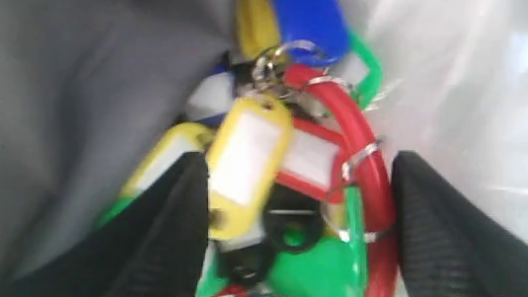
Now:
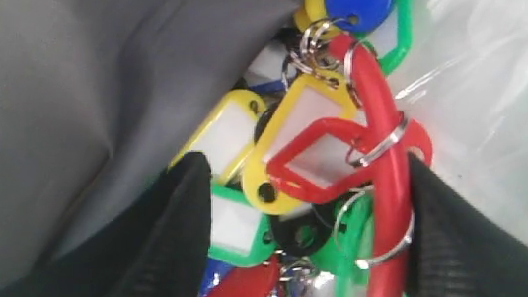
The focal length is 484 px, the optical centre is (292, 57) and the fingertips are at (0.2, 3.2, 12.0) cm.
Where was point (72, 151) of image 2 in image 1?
[18, 191]
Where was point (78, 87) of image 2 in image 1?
[19, 129]
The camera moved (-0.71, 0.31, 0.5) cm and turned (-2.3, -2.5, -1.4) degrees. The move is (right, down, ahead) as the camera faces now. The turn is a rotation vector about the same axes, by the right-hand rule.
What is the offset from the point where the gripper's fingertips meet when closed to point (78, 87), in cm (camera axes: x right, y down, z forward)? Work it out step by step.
In image 1: (19, 129)
Lens distortion: too large to triangulate
Depth by eye ≈ 18.4 cm
Right of the camera = (x - centre x) · depth / focal length = (78 - 292) · 18.4 / 484 = -8.1 cm
Down from the camera = (y - centre y) · depth / focal length = (87 - 57) · 18.4 / 484 = 1.1 cm
Offset = (right, down, depth) - fingertips = (-8.1, 1.1, 18.4) - (0.2, 3.2, 12.0) = (-8.3, -2.1, 6.4) cm
Between the fingers? no
